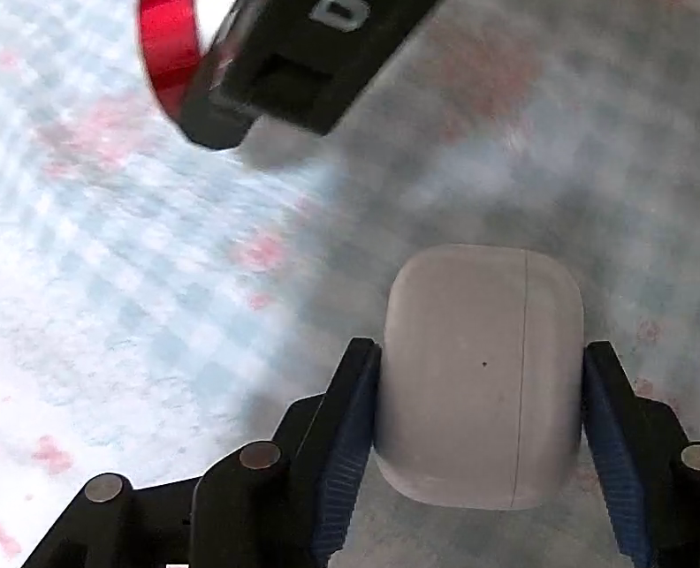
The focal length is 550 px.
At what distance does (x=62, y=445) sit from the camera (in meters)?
0.18

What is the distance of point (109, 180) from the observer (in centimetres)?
21.2

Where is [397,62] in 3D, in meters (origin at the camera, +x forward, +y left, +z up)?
(0.205, -0.016, 0.088)

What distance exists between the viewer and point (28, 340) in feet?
0.64

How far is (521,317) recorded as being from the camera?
118 mm

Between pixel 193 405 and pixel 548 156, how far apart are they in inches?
5.90

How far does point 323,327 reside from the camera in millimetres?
175

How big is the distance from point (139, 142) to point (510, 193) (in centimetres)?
15.4

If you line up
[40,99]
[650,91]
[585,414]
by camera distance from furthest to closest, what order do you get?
[40,99]
[650,91]
[585,414]

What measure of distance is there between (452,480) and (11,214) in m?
0.22

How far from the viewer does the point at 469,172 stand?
183mm

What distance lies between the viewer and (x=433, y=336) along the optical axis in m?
0.12

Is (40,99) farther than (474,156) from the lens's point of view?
Yes

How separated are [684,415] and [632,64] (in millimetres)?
140

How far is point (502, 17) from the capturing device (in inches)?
8.02

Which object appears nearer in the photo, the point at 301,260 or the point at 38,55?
the point at 301,260

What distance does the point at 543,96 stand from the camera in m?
0.19

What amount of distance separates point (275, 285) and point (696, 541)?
0.15 metres

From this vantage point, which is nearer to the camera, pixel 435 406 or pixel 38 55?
pixel 435 406

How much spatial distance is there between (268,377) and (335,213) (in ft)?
0.20

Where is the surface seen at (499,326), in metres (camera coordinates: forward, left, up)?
(0.118, -0.033, -0.010)

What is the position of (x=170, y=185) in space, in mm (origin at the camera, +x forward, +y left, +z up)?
(206, 72, 37)

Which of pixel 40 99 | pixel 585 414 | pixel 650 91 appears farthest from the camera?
pixel 40 99
